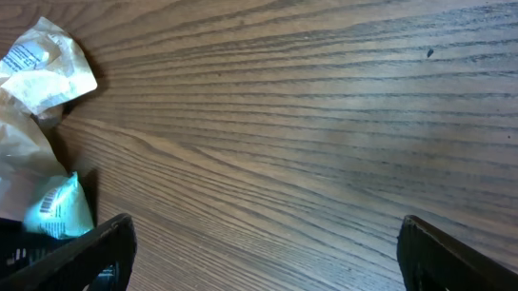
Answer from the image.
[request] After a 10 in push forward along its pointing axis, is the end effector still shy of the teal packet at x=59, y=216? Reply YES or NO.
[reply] NO.
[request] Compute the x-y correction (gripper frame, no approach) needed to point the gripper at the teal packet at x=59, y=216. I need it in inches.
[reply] 8.1 in to the left, 5.7 in down.
